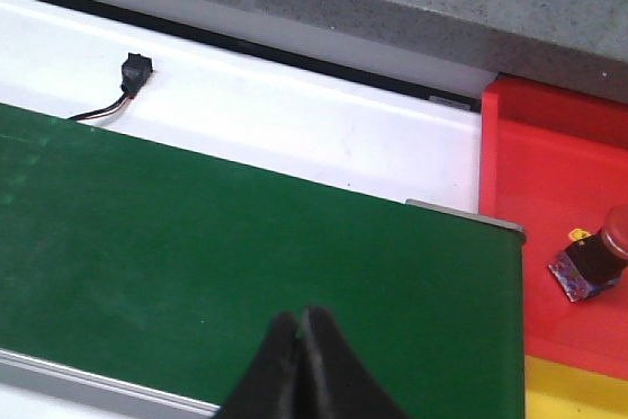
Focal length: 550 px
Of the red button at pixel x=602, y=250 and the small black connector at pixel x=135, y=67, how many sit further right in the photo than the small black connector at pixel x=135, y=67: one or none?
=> one
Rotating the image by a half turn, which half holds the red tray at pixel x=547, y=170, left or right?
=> left
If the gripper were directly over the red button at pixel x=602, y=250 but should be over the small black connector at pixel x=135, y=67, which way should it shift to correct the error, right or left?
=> left
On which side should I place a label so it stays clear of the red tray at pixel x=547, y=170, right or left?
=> left
